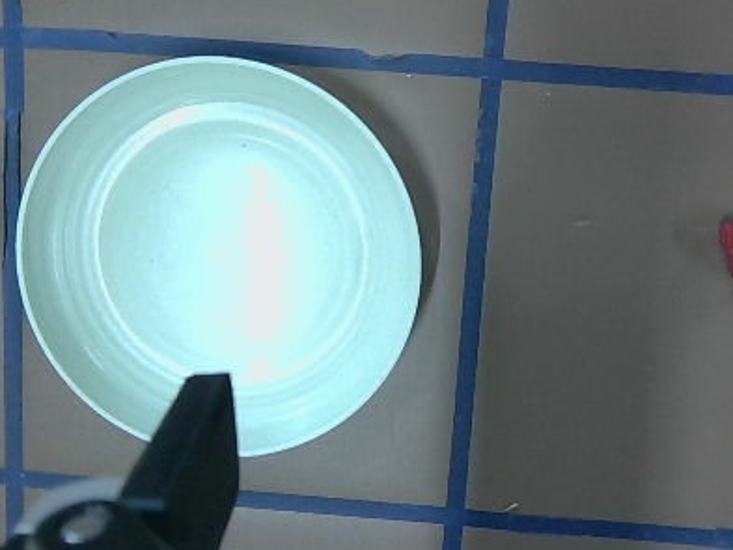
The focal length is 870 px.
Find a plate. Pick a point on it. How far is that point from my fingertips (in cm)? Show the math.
Where the fingertips would meet: pixel (495, 391), depth ≈ 15.9 cm
Plate: pixel (217, 219), depth ≈ 43.4 cm
Forward = object depth - fingertip depth = 43.4 - 15.9 = 27.5 cm
Right of the fingertips ≈ -11.8 cm
Down from the fingertips ≈ -1.9 cm
Distance = √(forward² + right² + down²) = √(27.5² + (-11.8)² + (-1.9)²) = 30.0 cm
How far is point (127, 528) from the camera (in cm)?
10.0
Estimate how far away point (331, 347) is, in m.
0.438
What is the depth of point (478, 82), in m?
0.424
